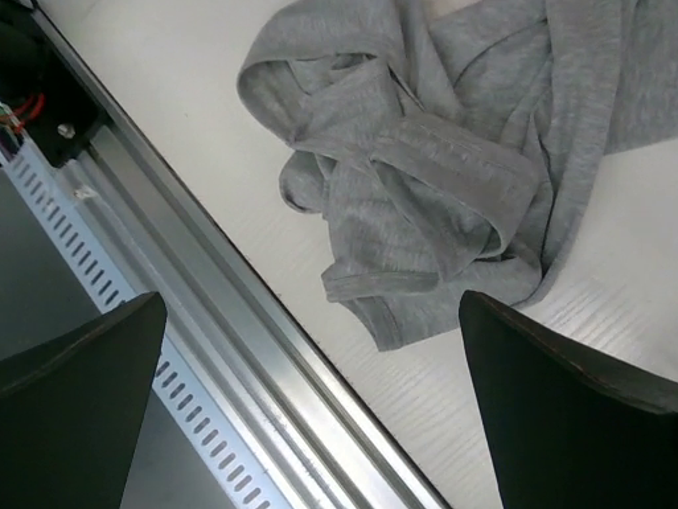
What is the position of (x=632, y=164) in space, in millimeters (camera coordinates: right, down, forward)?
(177, -54, 316)

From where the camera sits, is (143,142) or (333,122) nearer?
(333,122)

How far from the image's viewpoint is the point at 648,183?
1.028ft

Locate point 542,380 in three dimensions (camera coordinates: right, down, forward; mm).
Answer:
(39, 24, 100)

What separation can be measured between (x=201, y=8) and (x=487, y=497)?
1.374 feet

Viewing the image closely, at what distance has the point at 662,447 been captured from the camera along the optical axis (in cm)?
6.6

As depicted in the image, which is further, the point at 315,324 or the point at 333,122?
the point at 315,324

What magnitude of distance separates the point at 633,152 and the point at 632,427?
0.29 meters

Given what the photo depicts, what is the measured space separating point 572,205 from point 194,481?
33.3 centimetres

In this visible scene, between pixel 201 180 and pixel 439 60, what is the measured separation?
201mm

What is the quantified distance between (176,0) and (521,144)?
303mm

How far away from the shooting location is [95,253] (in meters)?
0.43

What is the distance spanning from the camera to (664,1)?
31.0 centimetres

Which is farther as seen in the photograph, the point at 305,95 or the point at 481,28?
the point at 305,95

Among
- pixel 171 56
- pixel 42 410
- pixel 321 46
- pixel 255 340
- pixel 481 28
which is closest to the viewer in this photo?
pixel 42 410

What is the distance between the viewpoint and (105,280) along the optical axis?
428mm

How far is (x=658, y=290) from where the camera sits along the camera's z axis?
310mm

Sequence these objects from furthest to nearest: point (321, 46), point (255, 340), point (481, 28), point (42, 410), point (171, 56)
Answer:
point (171, 56) > point (255, 340) > point (321, 46) > point (481, 28) > point (42, 410)

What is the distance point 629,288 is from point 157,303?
0.28m

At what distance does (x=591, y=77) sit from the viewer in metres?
0.29

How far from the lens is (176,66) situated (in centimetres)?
41.6

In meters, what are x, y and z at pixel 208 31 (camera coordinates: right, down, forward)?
(-0.106, -0.181, 0.408)

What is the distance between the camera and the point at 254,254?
0.39 meters
